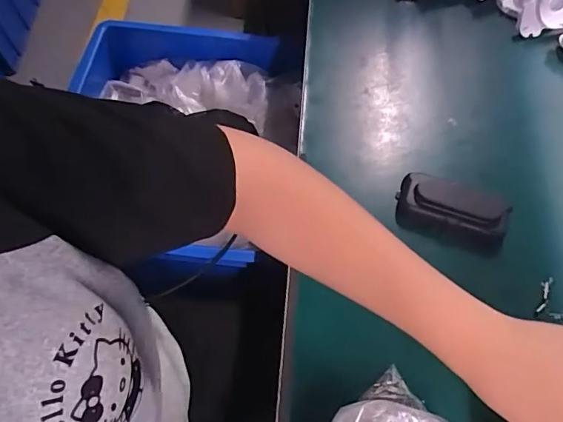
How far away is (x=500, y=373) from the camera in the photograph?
28.8 cm

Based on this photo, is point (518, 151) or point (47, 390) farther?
point (518, 151)

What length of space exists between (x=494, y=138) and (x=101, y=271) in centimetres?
43.5

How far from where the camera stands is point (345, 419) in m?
0.33

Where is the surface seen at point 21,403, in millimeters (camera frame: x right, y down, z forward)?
(-135, 100, 238)

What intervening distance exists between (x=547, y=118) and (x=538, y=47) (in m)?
0.10

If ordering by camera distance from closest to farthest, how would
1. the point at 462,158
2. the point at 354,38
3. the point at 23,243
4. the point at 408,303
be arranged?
the point at 23,243
the point at 408,303
the point at 462,158
the point at 354,38

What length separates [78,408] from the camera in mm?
260

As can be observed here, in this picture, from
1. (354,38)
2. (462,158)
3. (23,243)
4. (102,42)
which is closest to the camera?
(23,243)

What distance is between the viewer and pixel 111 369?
0.921 feet

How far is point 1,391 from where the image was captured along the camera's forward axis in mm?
231

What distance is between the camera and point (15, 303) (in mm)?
232

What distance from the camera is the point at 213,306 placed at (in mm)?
622

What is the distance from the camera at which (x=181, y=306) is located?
2.037ft

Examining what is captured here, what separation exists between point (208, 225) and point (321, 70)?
0.31 metres

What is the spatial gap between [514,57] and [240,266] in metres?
0.44

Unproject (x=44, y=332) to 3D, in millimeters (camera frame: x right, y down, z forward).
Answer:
(-127, 65, 247)

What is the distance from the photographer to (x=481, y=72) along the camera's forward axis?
55.8 centimetres

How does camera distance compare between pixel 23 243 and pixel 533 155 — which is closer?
pixel 23 243

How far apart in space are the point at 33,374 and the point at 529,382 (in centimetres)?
28.1

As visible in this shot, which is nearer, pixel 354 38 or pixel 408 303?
pixel 408 303

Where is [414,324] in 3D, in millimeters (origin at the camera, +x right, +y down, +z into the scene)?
(93, 80, 322)

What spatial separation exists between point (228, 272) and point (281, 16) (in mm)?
1209
